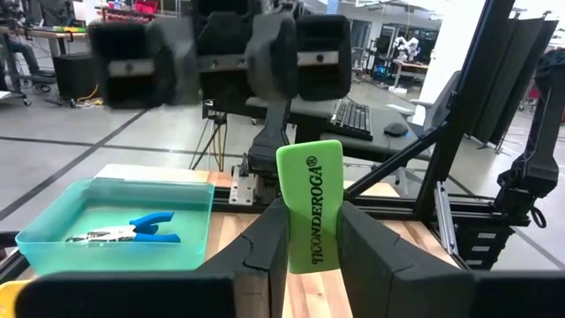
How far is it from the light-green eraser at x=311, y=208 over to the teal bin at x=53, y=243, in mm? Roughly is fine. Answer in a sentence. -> The Euclidean distance from the light-green eraser at x=311, y=208 to the teal bin at x=53, y=243 measures 497 mm.
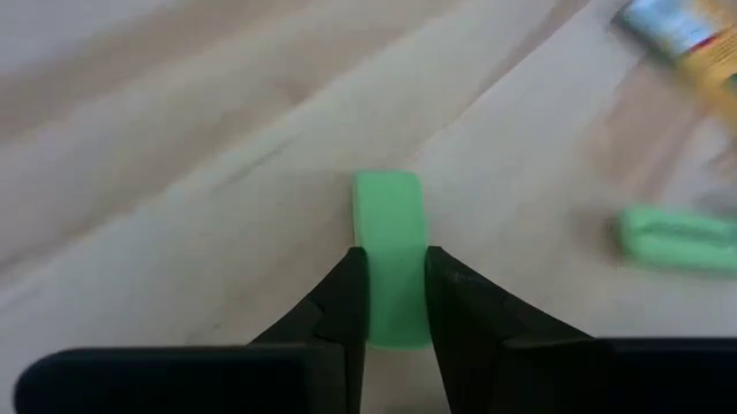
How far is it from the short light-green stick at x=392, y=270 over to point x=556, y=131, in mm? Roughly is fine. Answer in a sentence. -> The Euclidean distance from the short light-green stick at x=392, y=270 to point x=556, y=131 measures 110 mm.
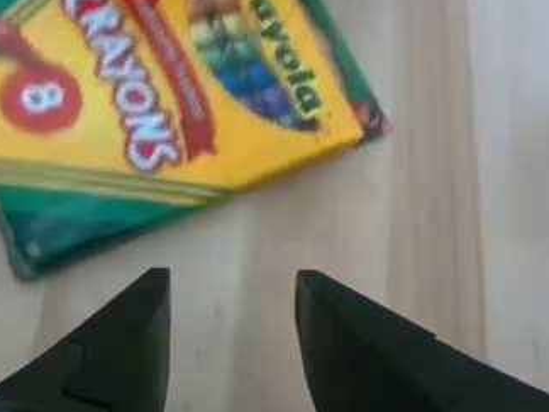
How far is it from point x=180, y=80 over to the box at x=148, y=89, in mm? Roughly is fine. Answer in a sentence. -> The Euclidean distance from point x=180, y=80 to the box at x=148, y=89 measures 9 mm.
